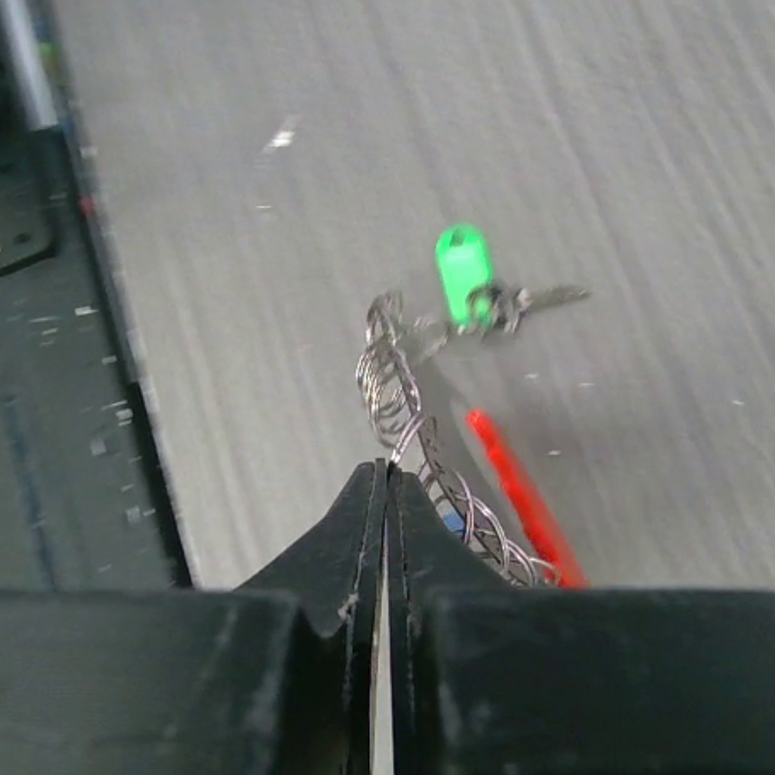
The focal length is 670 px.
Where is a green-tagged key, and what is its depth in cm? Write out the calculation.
Position in the image: (465, 266)
Endpoints: (454, 225), (479, 323)
Span in the image = √((479 - 454)² + (323 - 225)²) = 101 px
True span ≈ 4.6 cm
Depth = focal length · true span / span in the image = 670 · 4.6 / 101 = 30.5 cm
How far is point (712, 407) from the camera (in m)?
0.276
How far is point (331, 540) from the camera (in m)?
0.099
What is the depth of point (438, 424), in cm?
29.4
